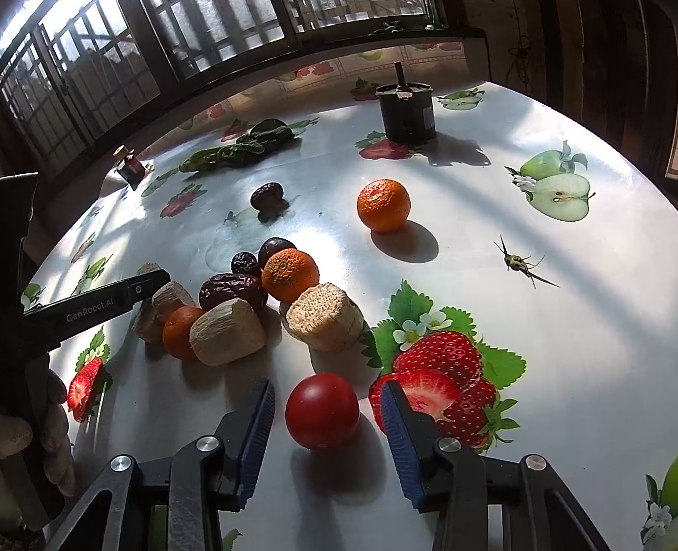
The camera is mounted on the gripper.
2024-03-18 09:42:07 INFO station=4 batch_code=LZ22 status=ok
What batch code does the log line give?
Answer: LZ22
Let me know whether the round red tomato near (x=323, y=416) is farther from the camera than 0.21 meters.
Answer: no
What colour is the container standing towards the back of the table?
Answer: The container is black.
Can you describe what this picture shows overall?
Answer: A gripper reaches over a round table with a glossy, fruit-patterned cover. Various small food items, some leafy greens and a dark pot-like container are spread across it. Sunlight comes in through barred windows behind the table.
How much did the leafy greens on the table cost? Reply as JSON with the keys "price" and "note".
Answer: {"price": null, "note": "The photo doesn't show what the leafy greens cost."}
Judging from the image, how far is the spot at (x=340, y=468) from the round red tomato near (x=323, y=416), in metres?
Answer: 0.030
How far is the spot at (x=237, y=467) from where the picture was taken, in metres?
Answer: 0.064
